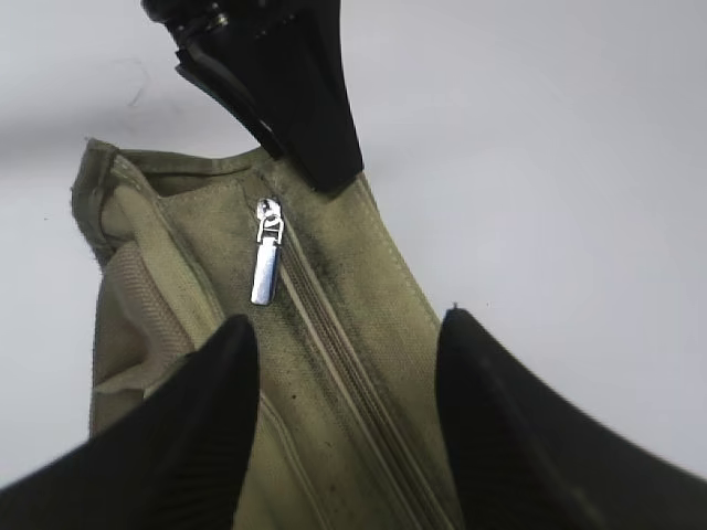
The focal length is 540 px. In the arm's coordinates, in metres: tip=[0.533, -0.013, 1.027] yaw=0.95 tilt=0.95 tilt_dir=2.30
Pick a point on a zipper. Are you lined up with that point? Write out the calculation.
Zipper: pixel (405, 479)
Where the gripper would land, going straight down: (291, 412)
Error right in the image ≈ 0.038 m
Error up in the image ≈ -0.019 m
Image right, in the arm's axes = (cos(yaw), sin(yaw)) = (cos(0.95), sin(0.95)) = (0.582, 0.813)
Image up, in the arm's axes = (-sin(yaw), cos(yaw)) = (-0.813, 0.582)
Move = error right · image right + error up · image up = 0.038 · (0.582, 0.813) + (-0.019) · (-0.813, 0.582) = (0.038, 0.020) m
Target = tip + move = (0.533, -0.013) + (0.038, 0.020) = (0.571, 0.007) m
Length of the move = √(0.038² + 0.020²) = 0.043 m
Lined up (within 0.02 m)? 0.043 ≥ 0.02, so no
